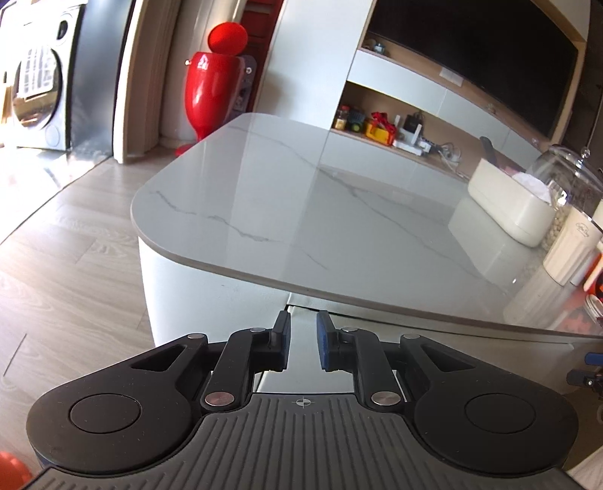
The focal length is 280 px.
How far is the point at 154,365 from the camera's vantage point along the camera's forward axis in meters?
0.076

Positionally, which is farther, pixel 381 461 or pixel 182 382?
pixel 182 382

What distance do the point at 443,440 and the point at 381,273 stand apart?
0.611 feet

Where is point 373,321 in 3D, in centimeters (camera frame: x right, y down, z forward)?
(5.4, 4.5, 20.1)

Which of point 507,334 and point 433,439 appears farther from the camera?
point 507,334

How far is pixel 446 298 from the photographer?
0.226 meters

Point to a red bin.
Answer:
[211, 94]

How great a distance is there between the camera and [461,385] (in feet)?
0.201

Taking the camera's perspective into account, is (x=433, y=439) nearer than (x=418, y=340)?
Yes

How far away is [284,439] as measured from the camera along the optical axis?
1.92 inches

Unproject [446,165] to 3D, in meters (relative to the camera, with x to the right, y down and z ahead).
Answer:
(1.058, -0.685, 1.789)

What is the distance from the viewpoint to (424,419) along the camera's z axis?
5.2 cm

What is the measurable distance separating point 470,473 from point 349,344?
71 mm

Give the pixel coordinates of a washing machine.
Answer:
[34,87]

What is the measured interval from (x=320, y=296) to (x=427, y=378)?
0.122m

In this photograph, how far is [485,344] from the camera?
232 millimetres

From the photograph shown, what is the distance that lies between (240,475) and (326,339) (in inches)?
2.89

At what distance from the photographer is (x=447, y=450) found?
41 mm

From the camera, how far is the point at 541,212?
431 mm
